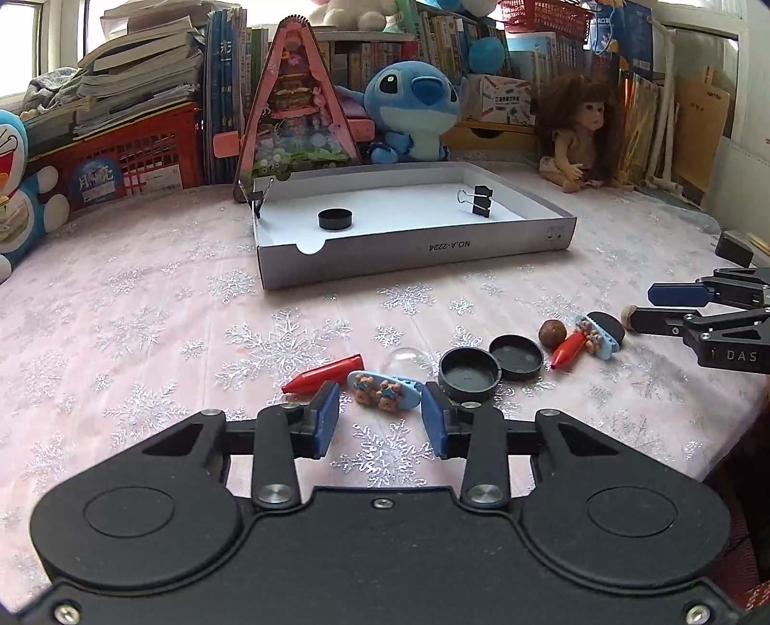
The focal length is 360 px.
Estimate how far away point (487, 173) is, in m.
0.450
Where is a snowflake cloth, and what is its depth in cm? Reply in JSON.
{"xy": [193, 313], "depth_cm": 23.0}
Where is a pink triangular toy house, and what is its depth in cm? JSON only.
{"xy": [296, 111], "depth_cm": 41.7}
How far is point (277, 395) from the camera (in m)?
0.177
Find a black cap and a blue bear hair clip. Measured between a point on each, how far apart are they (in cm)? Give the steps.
Black cap: pixel (336, 219), depth ~ 33.8 cm
Blue bear hair clip: pixel (383, 391), depth ~ 16.7 cm
Offset in the image plane ~ 13.1 cm
Depth offset = 33.8 - 16.7 = 17.1 cm
Straight-line distance = sqrt(offset in the image plane**2 + depth offset**2) = sqrt(13.1**2 + 17.1**2) = 21.5 cm
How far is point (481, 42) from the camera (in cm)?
52.6
